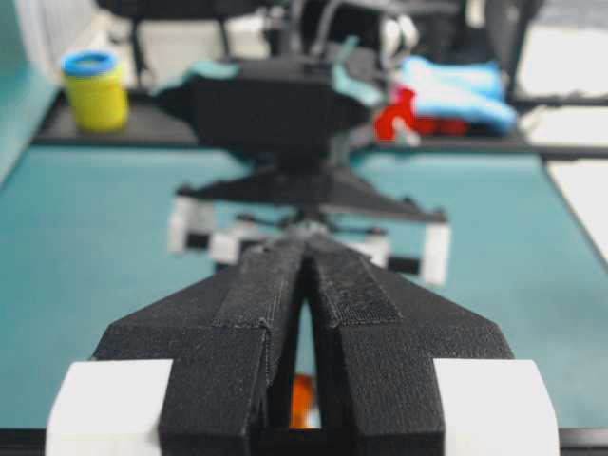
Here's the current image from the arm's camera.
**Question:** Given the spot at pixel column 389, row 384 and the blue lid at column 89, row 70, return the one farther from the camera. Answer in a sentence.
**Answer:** When the spot at pixel column 389, row 384 and the blue lid at column 89, row 70 are compared by camera distance, the farther is the blue lid at column 89, row 70.

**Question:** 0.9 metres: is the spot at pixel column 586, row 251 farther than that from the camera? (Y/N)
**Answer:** N

